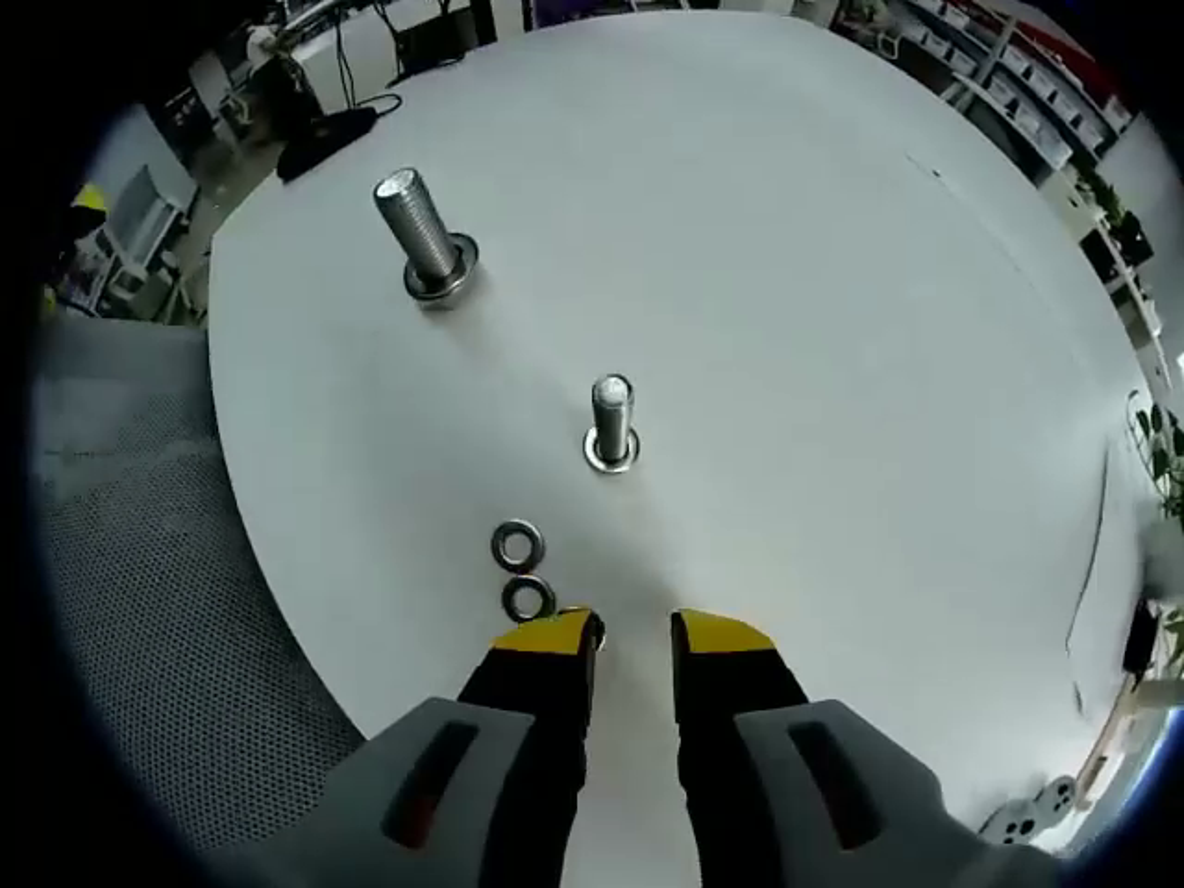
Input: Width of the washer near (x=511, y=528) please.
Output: ~2.0 centimeters
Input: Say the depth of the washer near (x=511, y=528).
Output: ~13.3 centimeters
